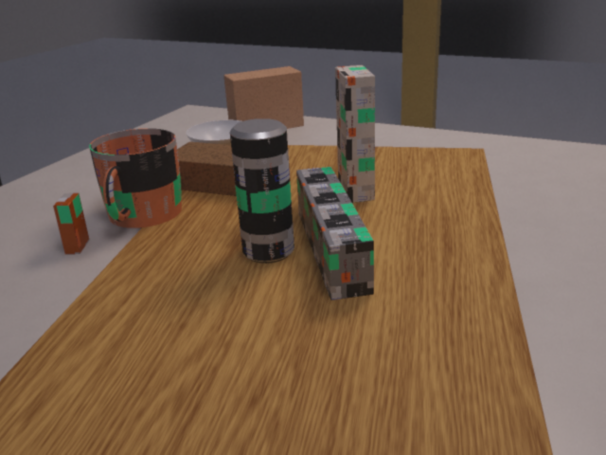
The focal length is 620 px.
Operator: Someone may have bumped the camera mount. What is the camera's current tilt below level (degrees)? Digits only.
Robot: 26
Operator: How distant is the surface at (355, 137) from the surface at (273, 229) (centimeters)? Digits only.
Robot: 17.2
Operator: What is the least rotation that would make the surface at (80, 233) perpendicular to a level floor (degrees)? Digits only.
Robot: 1
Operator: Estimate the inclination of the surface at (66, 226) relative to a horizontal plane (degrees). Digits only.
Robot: 90
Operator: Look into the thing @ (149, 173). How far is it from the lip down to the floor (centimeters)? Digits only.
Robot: 8.1
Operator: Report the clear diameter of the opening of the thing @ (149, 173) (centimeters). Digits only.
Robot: 9.1
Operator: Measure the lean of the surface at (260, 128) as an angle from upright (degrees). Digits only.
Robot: 89
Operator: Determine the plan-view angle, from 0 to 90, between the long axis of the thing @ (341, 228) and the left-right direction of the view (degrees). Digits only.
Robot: 81
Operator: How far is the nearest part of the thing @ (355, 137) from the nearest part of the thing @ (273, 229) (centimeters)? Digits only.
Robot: 11.7
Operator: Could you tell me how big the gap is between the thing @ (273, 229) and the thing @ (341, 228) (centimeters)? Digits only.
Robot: 1.7
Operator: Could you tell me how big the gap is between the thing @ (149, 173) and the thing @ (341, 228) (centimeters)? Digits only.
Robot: 13.7
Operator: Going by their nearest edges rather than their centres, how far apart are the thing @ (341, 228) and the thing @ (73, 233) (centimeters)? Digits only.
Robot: 23.1
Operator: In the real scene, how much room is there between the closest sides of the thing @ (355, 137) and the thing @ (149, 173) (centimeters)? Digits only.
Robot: 19.0
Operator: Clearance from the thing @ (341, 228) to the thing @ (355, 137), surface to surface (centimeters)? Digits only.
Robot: 2.7
